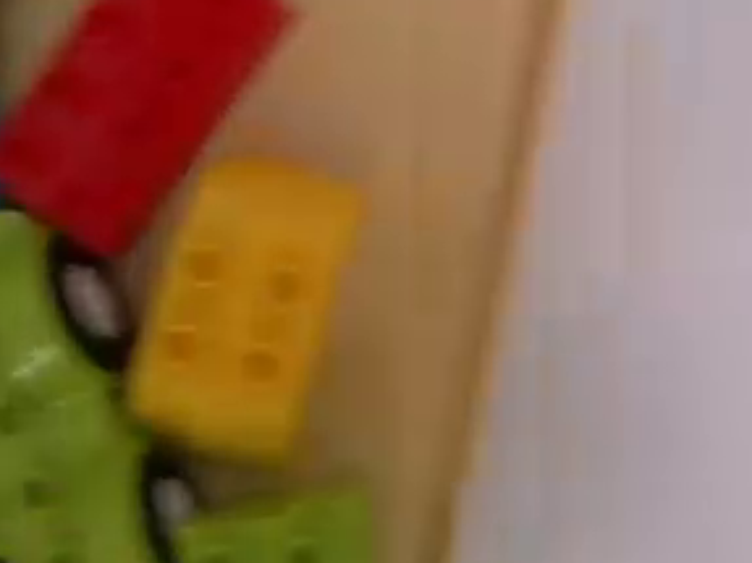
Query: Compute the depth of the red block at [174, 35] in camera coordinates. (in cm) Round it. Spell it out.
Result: Twenty-one centimetres
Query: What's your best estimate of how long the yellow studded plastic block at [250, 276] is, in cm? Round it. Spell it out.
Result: Six centimetres
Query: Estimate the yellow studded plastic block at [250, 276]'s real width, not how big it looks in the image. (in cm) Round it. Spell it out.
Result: Three centimetres
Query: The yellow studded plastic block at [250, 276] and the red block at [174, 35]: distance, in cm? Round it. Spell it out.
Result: Five centimetres
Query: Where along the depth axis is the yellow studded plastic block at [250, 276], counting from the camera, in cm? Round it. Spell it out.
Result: Twenty centimetres
